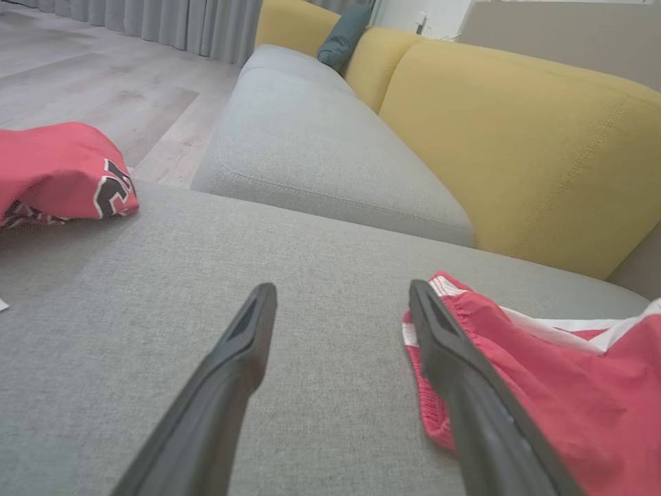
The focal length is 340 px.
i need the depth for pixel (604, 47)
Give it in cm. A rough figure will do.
about 88 cm
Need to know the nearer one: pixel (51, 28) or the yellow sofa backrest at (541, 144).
the yellow sofa backrest at (541, 144)
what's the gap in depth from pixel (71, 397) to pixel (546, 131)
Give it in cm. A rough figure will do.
about 47 cm
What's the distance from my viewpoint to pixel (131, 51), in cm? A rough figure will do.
about 256 cm
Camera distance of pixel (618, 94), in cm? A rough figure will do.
about 55 cm
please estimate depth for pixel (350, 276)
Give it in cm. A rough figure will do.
about 32 cm
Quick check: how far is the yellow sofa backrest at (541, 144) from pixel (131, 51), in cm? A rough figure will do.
about 299 cm
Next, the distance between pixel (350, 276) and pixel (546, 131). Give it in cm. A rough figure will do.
about 57 cm
